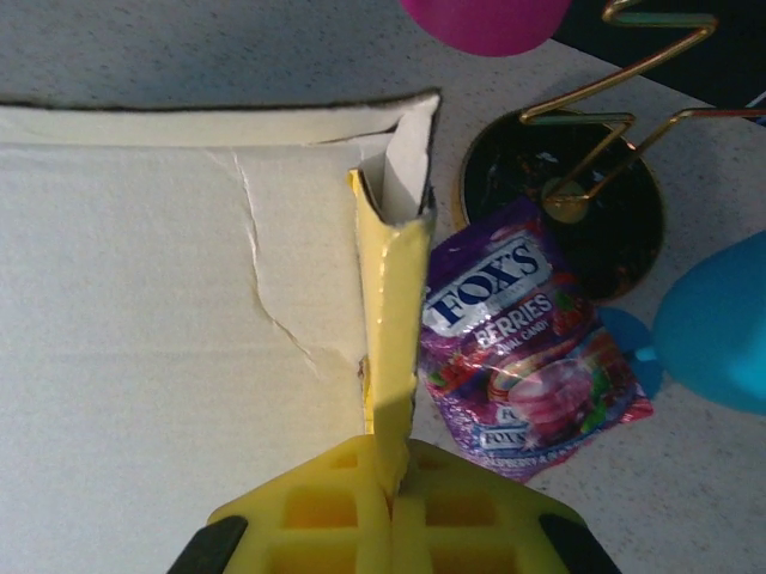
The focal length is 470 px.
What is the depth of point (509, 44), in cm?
19.9
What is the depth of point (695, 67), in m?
0.372
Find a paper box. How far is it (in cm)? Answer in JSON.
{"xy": [211, 382], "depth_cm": 10.6}
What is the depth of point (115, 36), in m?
0.345
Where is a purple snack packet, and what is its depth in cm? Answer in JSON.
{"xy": [522, 370], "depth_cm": 27.1}
